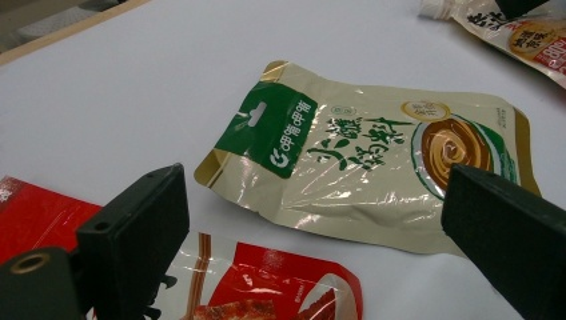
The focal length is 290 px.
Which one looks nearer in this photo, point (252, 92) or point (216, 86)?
point (252, 92)

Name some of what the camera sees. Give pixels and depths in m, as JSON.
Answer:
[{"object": "crinkled green pouch", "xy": [373, 174], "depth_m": 0.159}]

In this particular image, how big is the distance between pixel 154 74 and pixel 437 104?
235 mm

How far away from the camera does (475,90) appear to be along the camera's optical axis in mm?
205

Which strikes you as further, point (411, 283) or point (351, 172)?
point (351, 172)

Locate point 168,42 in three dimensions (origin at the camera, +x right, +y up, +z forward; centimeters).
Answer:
(-11.7, 12.1, 29.5)

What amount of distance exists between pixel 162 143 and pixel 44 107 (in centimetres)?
13.4

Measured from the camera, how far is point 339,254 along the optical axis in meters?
0.15

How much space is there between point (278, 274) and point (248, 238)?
0.03 m

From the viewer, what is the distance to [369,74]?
0.23m

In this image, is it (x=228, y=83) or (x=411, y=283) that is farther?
(x=228, y=83)

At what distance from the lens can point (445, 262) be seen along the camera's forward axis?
0.456 ft

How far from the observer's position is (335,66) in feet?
0.79

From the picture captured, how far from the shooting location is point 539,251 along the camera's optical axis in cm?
6.3

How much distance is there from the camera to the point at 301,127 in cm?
19.6

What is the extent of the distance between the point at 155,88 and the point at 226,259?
17.6cm

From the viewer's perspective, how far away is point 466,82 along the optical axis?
0.21 m

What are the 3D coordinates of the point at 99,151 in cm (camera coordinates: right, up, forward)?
(-13.5, 0.7, 21.2)
